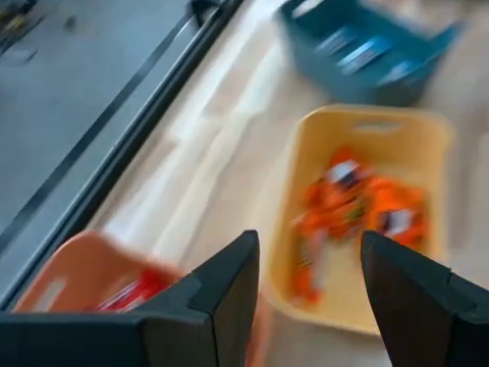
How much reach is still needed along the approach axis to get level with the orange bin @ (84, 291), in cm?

16.4 centimetres

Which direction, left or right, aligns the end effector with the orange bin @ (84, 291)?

left

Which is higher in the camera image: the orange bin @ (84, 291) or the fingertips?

the fingertips

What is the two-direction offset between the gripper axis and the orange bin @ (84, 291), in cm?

left 20.0 centimetres / down 14.6 centimetres

